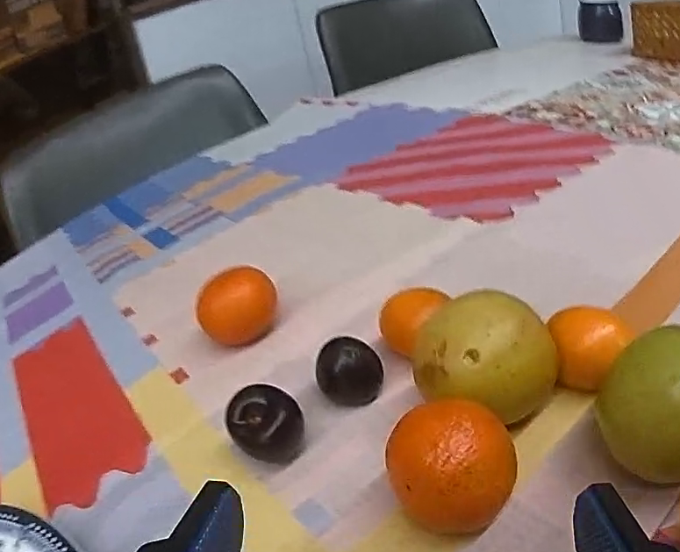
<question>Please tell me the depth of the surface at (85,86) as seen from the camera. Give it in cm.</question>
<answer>The depth is 113.7 centimetres.</answer>
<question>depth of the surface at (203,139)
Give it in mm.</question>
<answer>683 millimetres from the camera.</answer>
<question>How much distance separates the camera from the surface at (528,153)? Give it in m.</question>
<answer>It's roughly 0.406 metres from the lens.</answer>
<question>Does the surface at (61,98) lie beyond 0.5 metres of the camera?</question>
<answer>Yes.</answer>
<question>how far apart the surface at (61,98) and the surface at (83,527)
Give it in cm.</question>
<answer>Approximately 120.6 centimetres.</answer>
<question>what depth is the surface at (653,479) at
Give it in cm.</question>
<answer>Depth: 13.1 centimetres.</answer>
